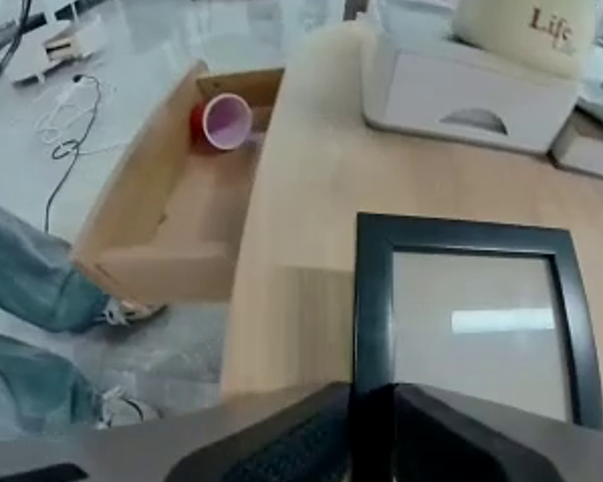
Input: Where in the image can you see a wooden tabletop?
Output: column 311, row 174
